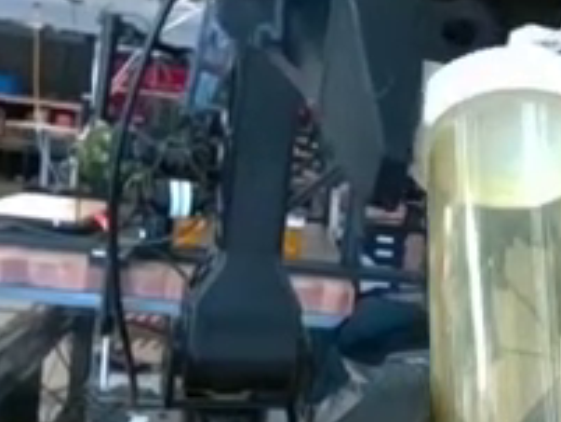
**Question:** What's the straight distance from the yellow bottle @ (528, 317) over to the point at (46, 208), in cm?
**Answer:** 191.3 centimeters

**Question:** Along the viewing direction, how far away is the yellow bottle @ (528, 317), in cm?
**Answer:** 9.5 centimeters

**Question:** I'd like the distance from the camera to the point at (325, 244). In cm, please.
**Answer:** 192.5 centimeters

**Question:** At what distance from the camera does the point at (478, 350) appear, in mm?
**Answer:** 95 millimeters

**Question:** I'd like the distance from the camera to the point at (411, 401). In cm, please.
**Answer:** 9.2 centimeters

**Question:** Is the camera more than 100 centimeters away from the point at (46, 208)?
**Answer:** Yes

